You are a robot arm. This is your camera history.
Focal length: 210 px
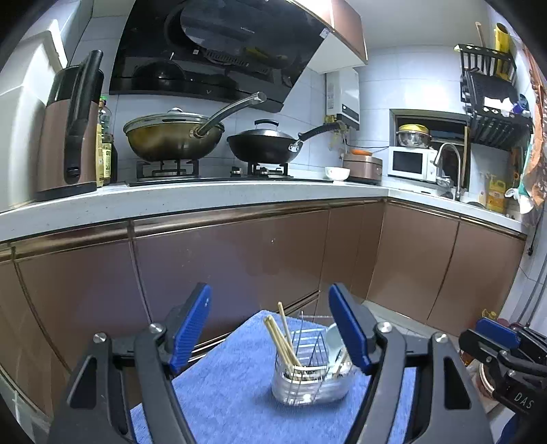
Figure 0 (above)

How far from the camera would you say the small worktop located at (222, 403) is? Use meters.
about 0.265 metres
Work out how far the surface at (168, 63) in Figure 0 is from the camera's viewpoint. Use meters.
about 0.554 metres
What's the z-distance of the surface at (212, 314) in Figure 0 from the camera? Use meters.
about 0.448 metres
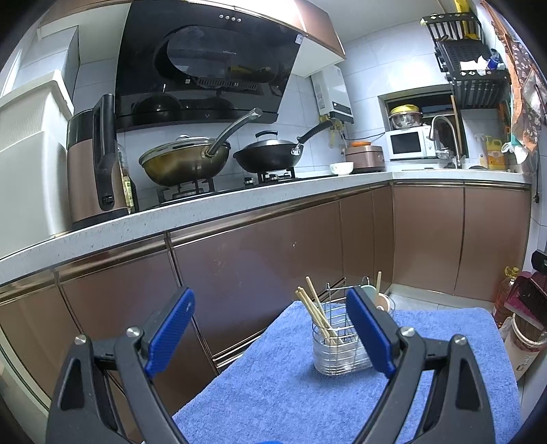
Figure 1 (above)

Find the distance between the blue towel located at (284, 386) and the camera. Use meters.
about 0.307 metres
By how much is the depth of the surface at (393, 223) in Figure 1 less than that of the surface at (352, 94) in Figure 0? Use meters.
0.222 metres
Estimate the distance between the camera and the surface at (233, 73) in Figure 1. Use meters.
about 0.703 metres
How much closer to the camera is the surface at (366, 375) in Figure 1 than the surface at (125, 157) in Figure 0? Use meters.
0.377 metres
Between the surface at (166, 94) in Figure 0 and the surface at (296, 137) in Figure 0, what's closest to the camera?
the surface at (166, 94) in Figure 0
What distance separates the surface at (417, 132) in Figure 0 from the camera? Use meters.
about 1.153 metres
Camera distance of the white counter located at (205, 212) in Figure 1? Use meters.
about 0.409 metres
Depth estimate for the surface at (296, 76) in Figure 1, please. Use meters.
about 1.291 metres
